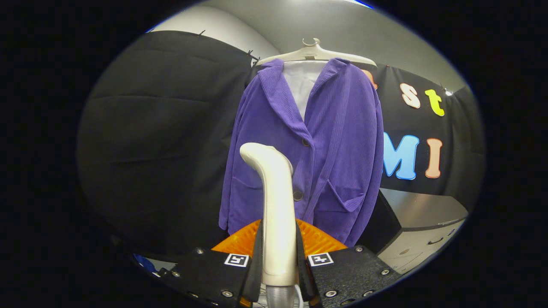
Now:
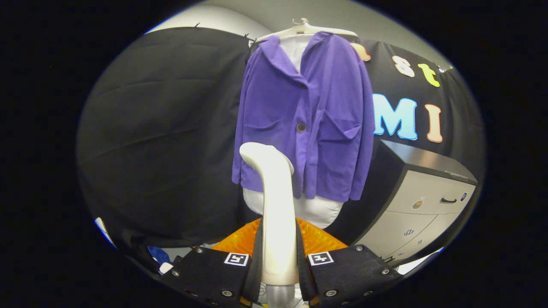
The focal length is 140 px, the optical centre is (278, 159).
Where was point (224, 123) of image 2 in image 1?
[215, 151]
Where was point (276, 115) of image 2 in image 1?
hidden
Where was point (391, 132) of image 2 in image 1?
[390, 173]
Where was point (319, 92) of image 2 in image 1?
[326, 147]
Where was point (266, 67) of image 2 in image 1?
[263, 106]
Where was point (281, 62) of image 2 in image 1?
[281, 101]
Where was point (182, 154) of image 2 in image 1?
[169, 181]
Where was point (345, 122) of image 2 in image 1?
[349, 189]
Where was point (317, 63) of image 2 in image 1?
[327, 107]
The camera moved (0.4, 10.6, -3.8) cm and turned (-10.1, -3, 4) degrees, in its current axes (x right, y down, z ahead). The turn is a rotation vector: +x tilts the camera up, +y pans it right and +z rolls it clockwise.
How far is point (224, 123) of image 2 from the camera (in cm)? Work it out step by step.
Same point in image 1: (215, 151)
Lens distortion: too large to triangulate
Depth ≈ 88.2 cm
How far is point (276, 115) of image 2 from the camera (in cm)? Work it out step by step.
Same point in image 1: hidden, so can't triangulate
Depth ≈ 35.0 cm
